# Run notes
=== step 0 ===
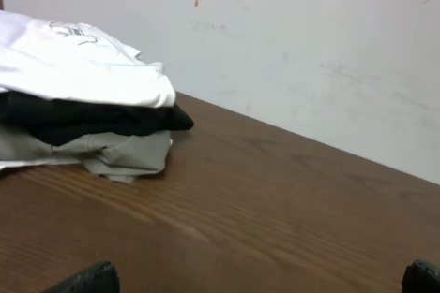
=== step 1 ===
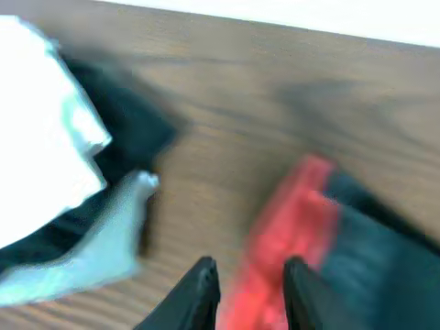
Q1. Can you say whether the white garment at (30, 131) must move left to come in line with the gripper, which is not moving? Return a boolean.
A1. false

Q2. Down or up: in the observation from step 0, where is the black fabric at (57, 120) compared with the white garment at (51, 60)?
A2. down

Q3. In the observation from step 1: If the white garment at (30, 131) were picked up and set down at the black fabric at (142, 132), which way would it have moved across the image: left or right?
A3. right

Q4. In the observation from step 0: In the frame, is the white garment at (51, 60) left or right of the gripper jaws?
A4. left

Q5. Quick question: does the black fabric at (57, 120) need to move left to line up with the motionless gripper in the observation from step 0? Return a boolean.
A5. false

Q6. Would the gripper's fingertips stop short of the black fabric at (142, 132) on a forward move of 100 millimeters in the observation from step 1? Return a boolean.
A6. true

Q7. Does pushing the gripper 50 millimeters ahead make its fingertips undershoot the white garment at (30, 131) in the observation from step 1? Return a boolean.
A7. true

